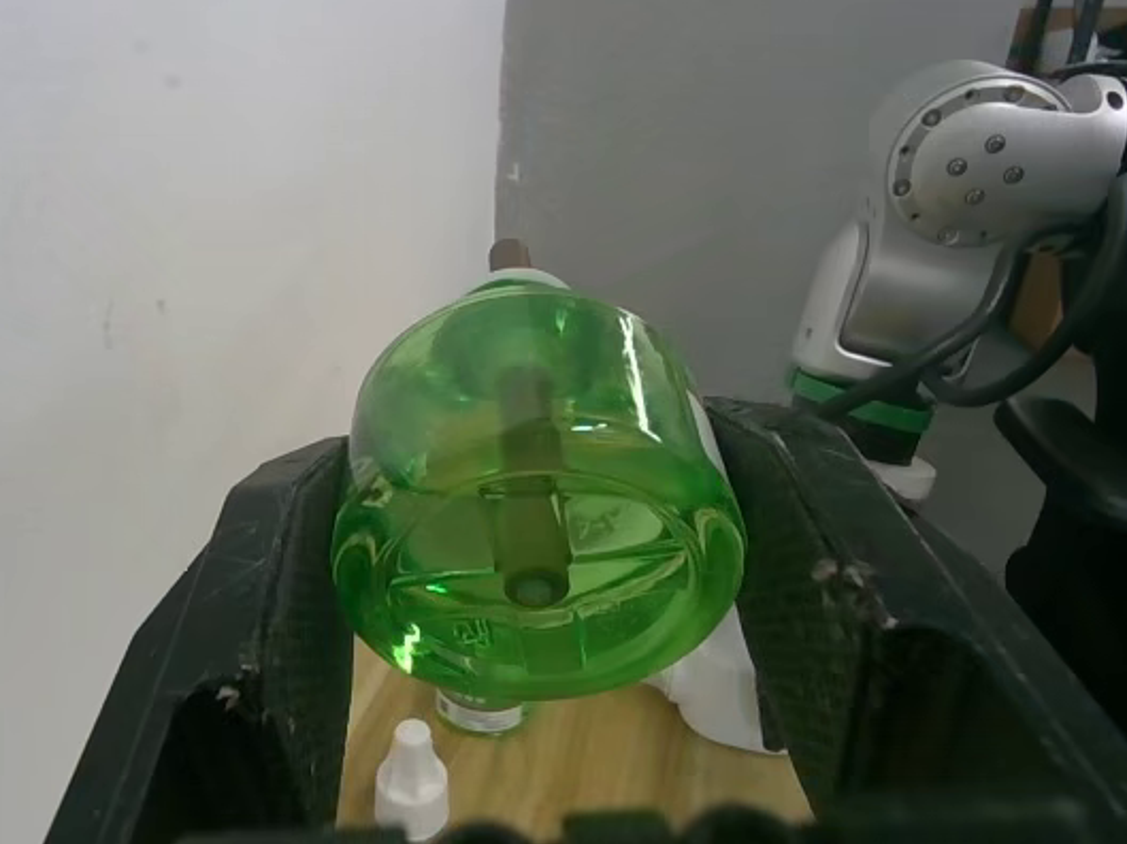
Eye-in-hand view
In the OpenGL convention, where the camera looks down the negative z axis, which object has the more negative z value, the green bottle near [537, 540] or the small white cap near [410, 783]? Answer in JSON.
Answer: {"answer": "the small white cap"}
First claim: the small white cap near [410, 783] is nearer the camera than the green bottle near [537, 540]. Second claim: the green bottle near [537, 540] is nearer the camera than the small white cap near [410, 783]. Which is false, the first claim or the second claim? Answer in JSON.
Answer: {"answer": "the first claim"}
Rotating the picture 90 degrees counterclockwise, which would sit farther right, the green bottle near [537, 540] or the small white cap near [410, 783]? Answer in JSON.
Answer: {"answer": "the small white cap"}
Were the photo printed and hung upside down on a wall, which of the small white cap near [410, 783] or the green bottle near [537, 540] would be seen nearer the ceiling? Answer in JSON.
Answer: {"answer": "the small white cap"}
